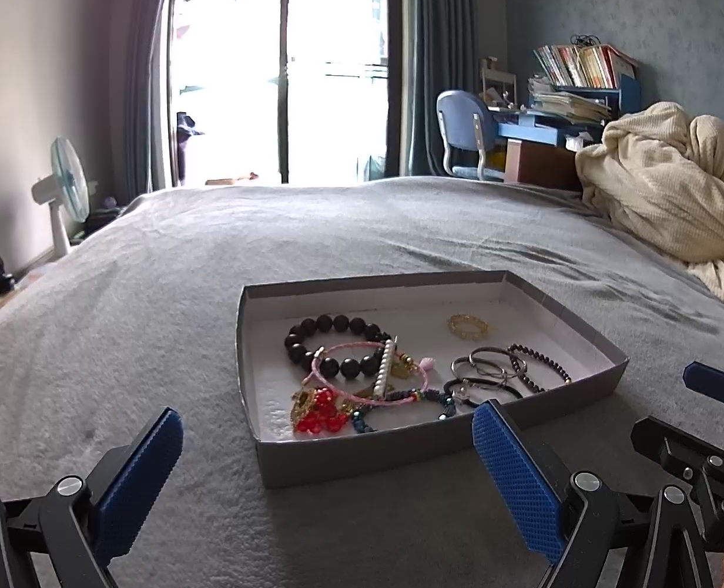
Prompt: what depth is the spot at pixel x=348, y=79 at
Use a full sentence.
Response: Seen from the camera, the spot at pixel x=348, y=79 lies at a depth of 2.344 meters.

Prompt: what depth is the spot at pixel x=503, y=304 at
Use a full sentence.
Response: Seen from the camera, the spot at pixel x=503, y=304 lies at a depth of 0.392 meters.

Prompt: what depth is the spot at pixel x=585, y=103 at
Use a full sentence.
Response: Seen from the camera, the spot at pixel x=585, y=103 lies at a depth of 1.104 meters.

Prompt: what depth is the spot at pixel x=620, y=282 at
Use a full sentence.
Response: Seen from the camera, the spot at pixel x=620, y=282 lies at a depth of 0.522 meters.

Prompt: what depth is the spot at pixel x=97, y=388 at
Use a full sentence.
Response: Seen from the camera, the spot at pixel x=97, y=388 lies at a depth of 0.210 meters.

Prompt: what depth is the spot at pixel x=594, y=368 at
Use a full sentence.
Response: Seen from the camera, the spot at pixel x=594, y=368 lies at a depth of 0.276 meters.

